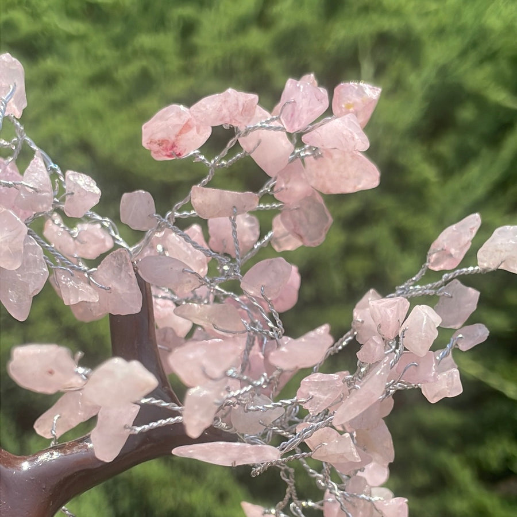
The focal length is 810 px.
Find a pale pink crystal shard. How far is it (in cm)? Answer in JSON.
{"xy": [228, 453], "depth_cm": 13.4}
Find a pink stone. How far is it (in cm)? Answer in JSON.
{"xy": [341, 172], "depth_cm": 15.0}
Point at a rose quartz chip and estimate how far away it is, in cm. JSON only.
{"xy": [118, 383], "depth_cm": 12.2}
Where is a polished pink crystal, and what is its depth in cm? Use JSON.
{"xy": [453, 244], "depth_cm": 15.6}
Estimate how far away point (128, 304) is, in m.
0.149
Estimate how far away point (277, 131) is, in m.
0.147
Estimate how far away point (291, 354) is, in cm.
12.9
